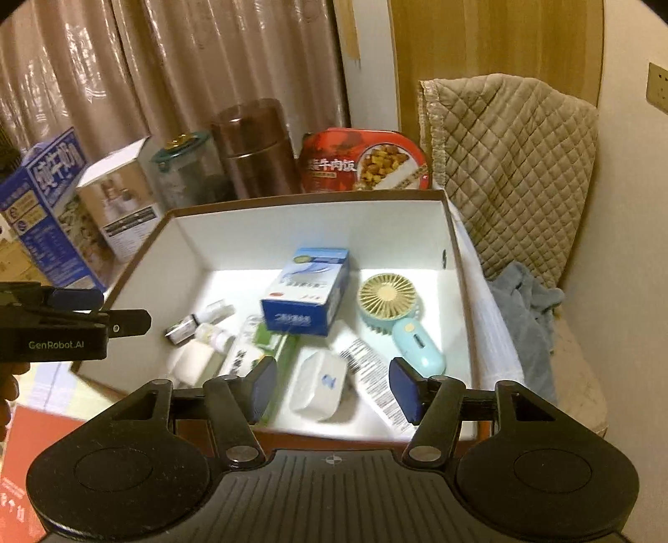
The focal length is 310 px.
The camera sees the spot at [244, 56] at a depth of 98cm.
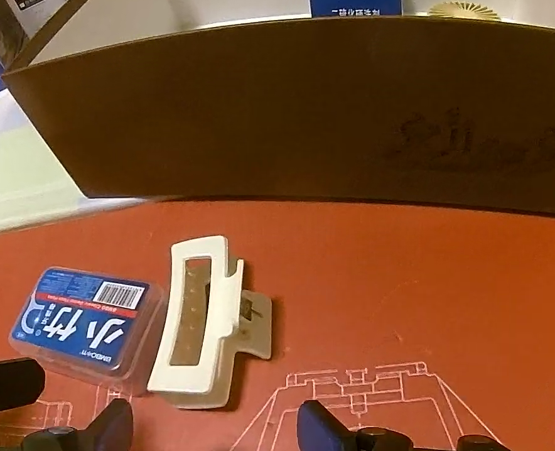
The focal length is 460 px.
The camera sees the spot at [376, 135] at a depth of 23cm.
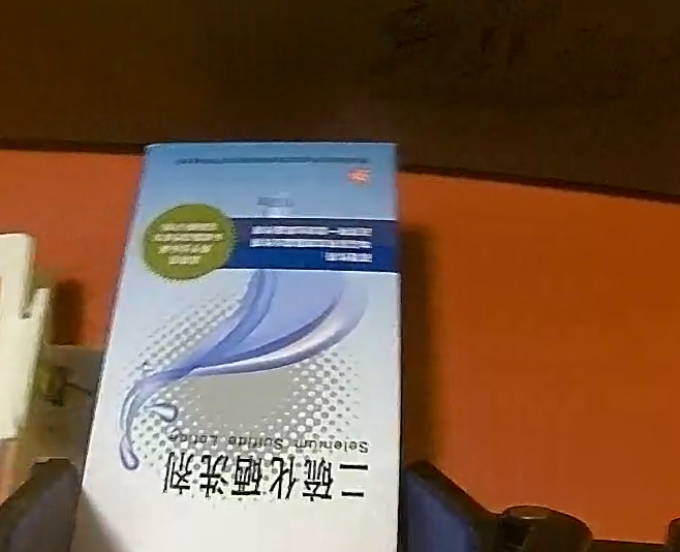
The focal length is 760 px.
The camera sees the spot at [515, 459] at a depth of 19cm.
